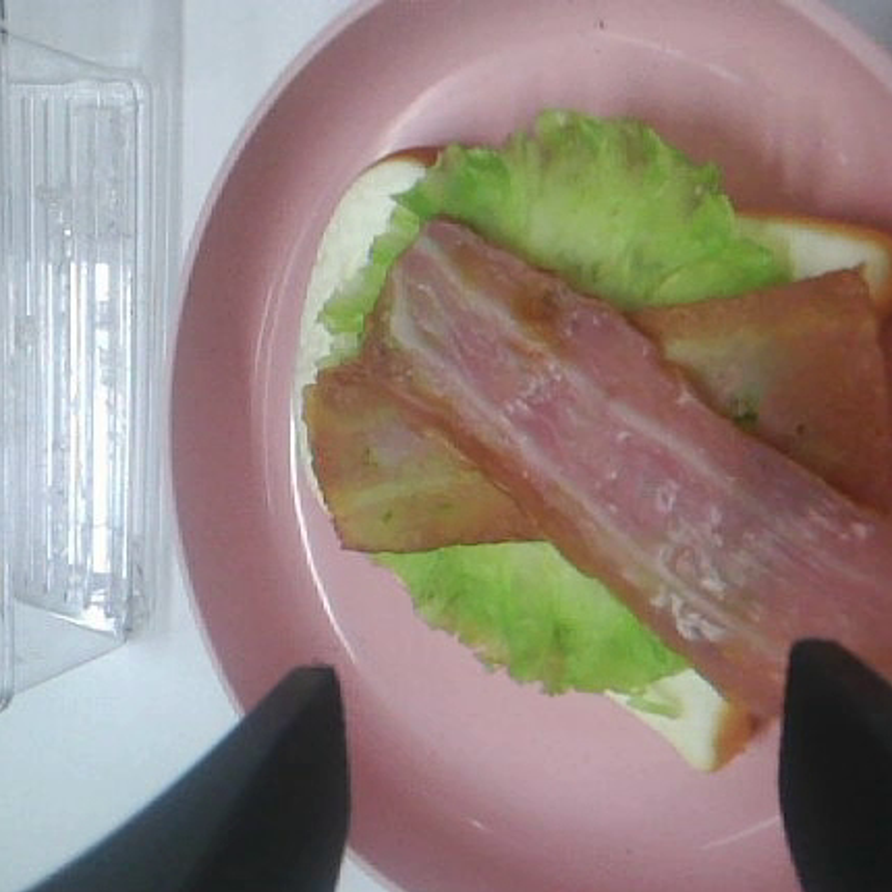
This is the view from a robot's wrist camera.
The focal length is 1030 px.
Moving sideways, through which edge could the bacon strip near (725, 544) leave the frame after the shorter trip: left or right? Format: JSON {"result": "right"}
I want a half-size crop that includes the bacon strip. Which half do I discard, left or right? Format: JSON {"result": "left"}
